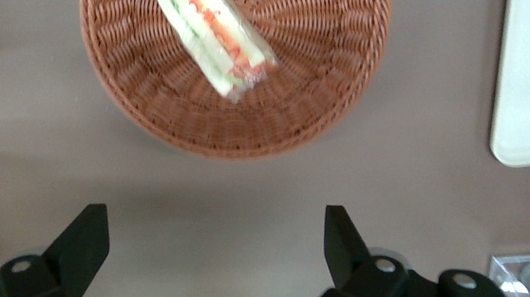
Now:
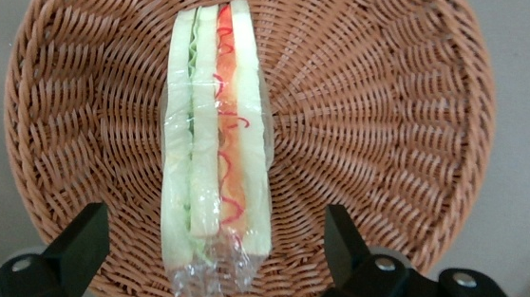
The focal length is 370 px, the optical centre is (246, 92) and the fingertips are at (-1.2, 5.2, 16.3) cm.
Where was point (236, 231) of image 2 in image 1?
[242, 59]
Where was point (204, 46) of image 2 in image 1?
out of view
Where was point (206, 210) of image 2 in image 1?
[225, 61]
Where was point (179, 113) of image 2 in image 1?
[185, 31]
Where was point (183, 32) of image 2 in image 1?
out of view
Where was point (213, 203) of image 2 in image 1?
[226, 56]
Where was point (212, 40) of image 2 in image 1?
out of view
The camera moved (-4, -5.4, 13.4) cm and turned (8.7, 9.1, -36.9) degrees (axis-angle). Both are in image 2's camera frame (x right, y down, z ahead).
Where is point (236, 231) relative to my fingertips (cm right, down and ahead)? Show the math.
Same point in image 1: (242, 59)
Lens distortion: small
With the camera's turn undone = (242, 59) rotated by (-8.7, -9.1, 36.9) degrees = (190, 97)
Parallax in y = 97 - 231 = -134 px
Pixels from centre = 97 - 92 = 5 px
Depth = (focal length * move down - pixels from centre * move ahead) / parallax = (370 * (-5.4) - 5 * 13.4) / (-134) = (-1998 - 67) / (-134) = -2065 / (-134) = 15.4 cm
Right of the camera = (x - centre x) * depth / focal length = (236 - 246) * 15.4 / 370 = -0.4 cm
Down from the camera = (y - centre y) * depth / focal length = (231 - 92) * 15.4 / 370 = 5.8 cm
From the fingertips = (right, down, depth) - fingertips = (-0.4, 5.8, 15.4) - (-1.2, 5.2, 16.3) = (0.8, 0.6, -0.9) cm
Between the fingers? yes
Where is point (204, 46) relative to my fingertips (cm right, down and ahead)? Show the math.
Same point in image 1: out of view, so can't triangulate
Estimated depth: about 20.3 cm
Right of the camera = (x - centre x) * depth / focal length = (204 - 246) * 20.3 / 370 = -2.3 cm
Down from the camera = (y - centre y) * depth / focal length = (46 - 92) * 20.3 / 370 = -2.5 cm
From the fingertips = (right, down, depth) - fingertips = (-2.3, -2.5, 20.3) - (-1.2, 5.2, 16.3) = (-1.1, -7.7, 4.0) cm
Between the fingers? no
